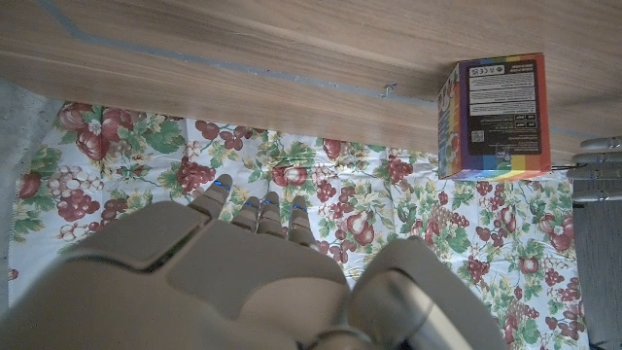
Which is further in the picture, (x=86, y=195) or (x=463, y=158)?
(x=86, y=195)

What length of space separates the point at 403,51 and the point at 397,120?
0.21 metres

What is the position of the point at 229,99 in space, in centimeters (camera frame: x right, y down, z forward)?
(-14.4, -13.9, 40.4)

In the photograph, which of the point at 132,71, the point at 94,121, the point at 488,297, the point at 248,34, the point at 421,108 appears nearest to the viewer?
the point at 248,34

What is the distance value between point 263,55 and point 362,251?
50.9 cm

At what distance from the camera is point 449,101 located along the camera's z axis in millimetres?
288

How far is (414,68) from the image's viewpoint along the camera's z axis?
0.927ft

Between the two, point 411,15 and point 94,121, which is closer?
point 411,15

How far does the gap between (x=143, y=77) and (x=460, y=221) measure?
34.24 inches

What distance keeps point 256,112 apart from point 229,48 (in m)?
0.18

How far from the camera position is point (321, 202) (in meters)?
0.58

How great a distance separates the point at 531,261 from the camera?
74.9cm

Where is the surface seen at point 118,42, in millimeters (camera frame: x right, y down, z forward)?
(-235, -159, 269)

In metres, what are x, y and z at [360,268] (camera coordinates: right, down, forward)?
(0.147, 0.228, 0.598)

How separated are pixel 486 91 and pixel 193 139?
554 mm

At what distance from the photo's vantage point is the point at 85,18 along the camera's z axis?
0.776ft

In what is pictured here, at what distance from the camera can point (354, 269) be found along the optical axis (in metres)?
0.60

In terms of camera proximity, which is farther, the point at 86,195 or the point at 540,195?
the point at 540,195

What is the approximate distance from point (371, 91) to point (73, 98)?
1.940 feet

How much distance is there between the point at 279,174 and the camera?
0.54 meters

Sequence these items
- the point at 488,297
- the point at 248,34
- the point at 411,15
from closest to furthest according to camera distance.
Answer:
the point at 411,15, the point at 248,34, the point at 488,297

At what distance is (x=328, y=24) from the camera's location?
0.22 metres

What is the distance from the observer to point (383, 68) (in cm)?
28.6
